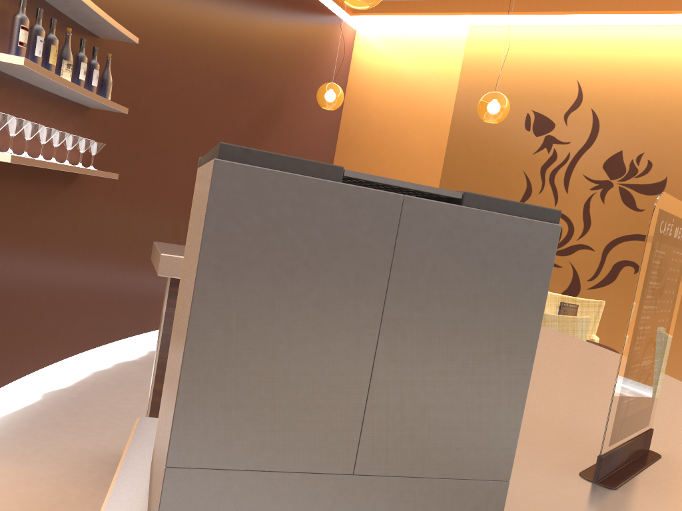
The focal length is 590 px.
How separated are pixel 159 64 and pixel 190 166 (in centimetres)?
99

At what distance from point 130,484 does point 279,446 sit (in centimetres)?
27

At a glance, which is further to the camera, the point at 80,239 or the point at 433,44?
the point at 433,44

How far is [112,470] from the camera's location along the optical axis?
2.85 meters

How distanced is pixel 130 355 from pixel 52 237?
1.43 meters

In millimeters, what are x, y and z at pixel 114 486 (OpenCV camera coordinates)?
(-227, 231, 590)

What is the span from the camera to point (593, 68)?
6361 millimetres

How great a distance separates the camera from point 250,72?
5.93 meters

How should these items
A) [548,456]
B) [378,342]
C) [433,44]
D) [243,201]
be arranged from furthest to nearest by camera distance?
[433,44]
[548,456]
[378,342]
[243,201]

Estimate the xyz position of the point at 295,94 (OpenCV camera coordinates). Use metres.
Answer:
(-0.52, -1.86, 6.79)

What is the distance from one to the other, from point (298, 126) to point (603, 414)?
6157 millimetres

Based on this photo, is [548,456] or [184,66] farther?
[184,66]

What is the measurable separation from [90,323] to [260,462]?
427 cm

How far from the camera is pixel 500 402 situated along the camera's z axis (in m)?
0.46

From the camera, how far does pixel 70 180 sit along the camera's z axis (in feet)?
12.2

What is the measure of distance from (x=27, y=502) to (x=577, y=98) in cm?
619

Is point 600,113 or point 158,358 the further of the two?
point 600,113

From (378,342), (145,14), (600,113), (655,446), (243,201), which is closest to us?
(243,201)

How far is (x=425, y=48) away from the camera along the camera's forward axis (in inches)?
287

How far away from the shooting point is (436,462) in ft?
1.49

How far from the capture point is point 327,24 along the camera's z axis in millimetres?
7113

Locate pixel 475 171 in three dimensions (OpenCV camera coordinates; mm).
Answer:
(1586, -990, 6944)

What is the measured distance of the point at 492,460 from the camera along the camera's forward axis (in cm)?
47
